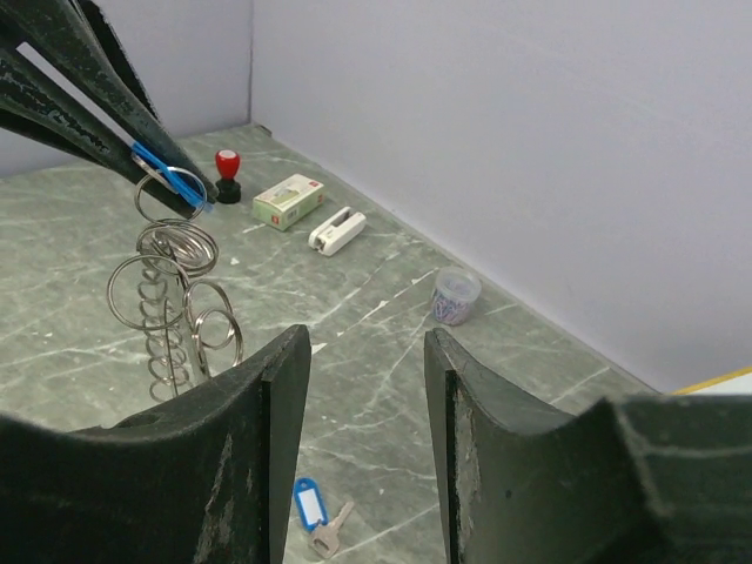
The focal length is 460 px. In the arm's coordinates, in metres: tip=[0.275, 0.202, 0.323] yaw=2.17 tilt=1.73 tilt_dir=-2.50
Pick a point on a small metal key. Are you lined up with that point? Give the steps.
Small metal key: at (324, 537)
Spot straight below the gripper: below the image
Error right in the image ≈ 0.017 m
Error up in the image ≈ 0.048 m
Image right, in the arm's axes = (cos(yaw), sin(yaw)) = (cos(2.17), sin(2.17)) = (-0.564, 0.826)
Image up, in the arm's axes = (-sin(yaw), cos(yaw)) = (-0.826, -0.564)
Move = error right × image right + error up × image up = 0.017 × (-0.564, 0.826) + 0.048 × (-0.826, -0.564) = (-0.049, -0.013) m
Goal = tip + move = (0.275, 0.202) + (-0.049, -0.013) = (0.226, 0.189) m
Length of the move = √((-0.049)² + (-0.013)²) = 0.051 m
Lined up (within 0.02 m)? 0.051 ≥ 0.02, so no
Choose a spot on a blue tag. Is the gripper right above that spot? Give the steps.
Blue tag: at (307, 494)
Spot straight below the gripper: below the image
Error right in the image ≈ -0.003 m
Error up in the image ≈ 0.082 m
Image right, in the arm's axes = (cos(yaw), sin(yaw)) = (cos(2.17), sin(2.17)) = (-0.564, 0.826)
Image up, in the arm's axes = (-sin(yaw), cos(yaw)) = (-0.826, -0.564)
Move = error right × image right + error up × image up = -0.003 × (-0.564, 0.826) + 0.082 × (-0.826, -0.564) = (-0.066, -0.049) m
Goal = tip + move = (0.275, 0.202) + (-0.066, -0.049) = (0.209, 0.153) m
Length of the move = √((-0.066)² + (-0.049)²) = 0.082 m
Lined up (within 0.02 m)? 0.082 ≥ 0.02, so no
